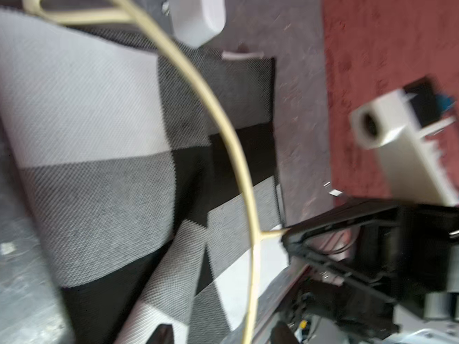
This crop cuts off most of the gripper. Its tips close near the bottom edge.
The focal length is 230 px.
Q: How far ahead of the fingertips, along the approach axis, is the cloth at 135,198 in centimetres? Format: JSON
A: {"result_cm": 10}
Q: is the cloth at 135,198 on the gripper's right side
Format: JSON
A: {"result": false}
